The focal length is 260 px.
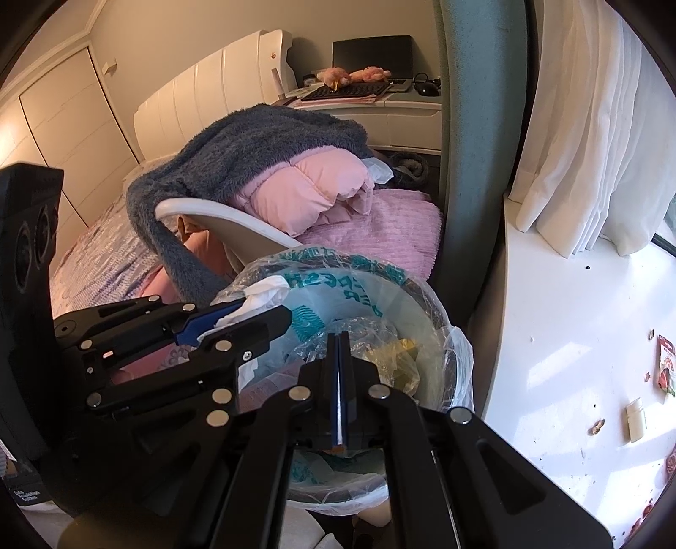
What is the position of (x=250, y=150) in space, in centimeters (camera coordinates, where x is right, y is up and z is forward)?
(-13.7, 20.9, 36.6)

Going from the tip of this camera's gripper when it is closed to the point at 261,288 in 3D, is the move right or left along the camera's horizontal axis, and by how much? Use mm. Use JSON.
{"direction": "left", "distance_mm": 42}

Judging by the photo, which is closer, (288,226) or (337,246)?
(288,226)

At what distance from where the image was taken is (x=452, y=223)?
50.9cm

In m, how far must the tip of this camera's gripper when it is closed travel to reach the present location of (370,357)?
0.153

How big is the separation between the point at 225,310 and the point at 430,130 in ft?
2.108

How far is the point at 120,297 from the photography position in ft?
2.288

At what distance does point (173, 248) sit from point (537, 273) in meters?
0.561

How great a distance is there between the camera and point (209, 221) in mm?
375

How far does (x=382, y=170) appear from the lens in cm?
50.6

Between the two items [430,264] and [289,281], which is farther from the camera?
[430,264]

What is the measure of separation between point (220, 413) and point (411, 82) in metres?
0.948

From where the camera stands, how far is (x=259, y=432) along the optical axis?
6.0cm

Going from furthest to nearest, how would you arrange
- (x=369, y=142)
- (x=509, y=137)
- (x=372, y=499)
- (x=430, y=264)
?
1. (x=369, y=142)
2. (x=430, y=264)
3. (x=509, y=137)
4. (x=372, y=499)

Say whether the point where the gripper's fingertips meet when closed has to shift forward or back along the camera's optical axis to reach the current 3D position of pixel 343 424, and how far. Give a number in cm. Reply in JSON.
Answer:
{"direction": "back", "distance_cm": 5.9}

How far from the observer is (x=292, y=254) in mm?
287

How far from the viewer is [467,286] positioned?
2.239 ft

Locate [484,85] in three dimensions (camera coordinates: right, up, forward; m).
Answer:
(0.235, 0.306, 0.268)

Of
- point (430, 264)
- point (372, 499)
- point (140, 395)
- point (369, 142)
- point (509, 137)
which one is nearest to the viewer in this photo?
point (140, 395)

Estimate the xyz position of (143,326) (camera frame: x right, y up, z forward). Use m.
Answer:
(-0.095, -0.023, 0.101)

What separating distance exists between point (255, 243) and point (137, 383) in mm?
334

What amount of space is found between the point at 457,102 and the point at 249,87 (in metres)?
1.020

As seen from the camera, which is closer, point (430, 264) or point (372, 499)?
point (372, 499)

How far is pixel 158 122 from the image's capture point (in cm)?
127.1

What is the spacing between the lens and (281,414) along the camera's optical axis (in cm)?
6.8

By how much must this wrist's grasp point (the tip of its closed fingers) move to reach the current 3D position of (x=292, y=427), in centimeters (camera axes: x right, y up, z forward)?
(-1.4, -0.7, -6.3)

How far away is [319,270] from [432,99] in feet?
1.875
